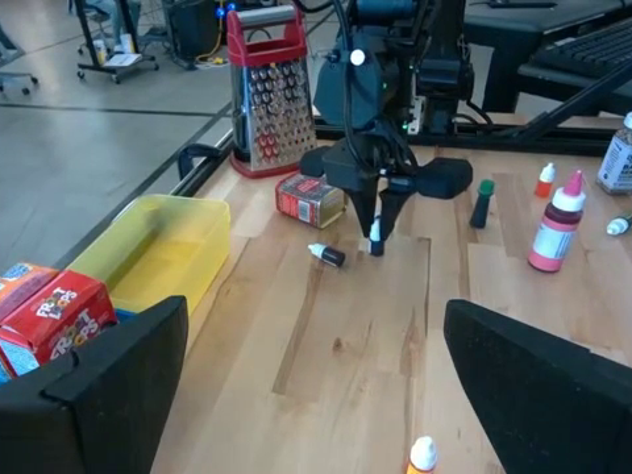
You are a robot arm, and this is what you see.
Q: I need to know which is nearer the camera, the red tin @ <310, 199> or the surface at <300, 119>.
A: red tin @ <310, 199>
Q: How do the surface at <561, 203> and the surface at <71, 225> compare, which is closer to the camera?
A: surface at <561, 203>
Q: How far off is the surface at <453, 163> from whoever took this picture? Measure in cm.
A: 40.0
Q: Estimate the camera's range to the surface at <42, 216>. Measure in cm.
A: 186.2
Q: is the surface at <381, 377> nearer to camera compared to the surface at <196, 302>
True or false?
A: True.
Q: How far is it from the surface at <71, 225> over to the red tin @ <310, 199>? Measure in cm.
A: 169.7
